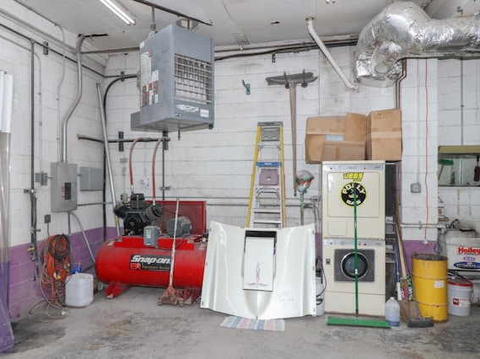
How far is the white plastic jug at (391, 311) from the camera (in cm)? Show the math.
Edge pixels: (392, 296), (392, 326)
Actual span ≈ 30.2 cm
Span in pixels = 326 − 296 = 30 px
Focal length ≈ 370 px
Depth = focal length × actual span / span in pixels = 370 × 30.2 / 30 = 372.5 cm
